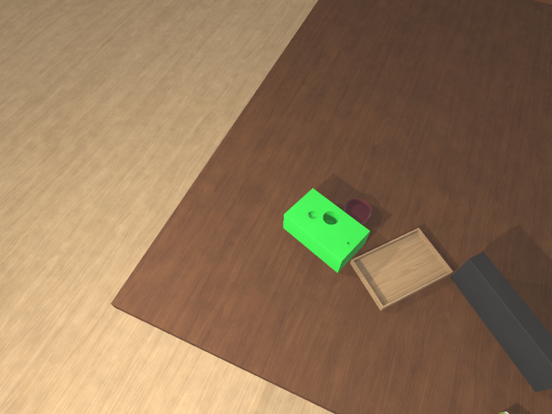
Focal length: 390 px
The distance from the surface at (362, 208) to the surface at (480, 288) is 0.306 meters.
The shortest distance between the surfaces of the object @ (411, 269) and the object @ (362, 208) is 0.067 meters.
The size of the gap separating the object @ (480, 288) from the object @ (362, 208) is 0.215 meters.
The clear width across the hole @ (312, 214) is 0.021 meters.
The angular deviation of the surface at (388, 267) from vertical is 90°.
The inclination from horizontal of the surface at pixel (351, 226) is 0°.
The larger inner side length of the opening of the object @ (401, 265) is 0.177 meters.
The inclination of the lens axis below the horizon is 58°.
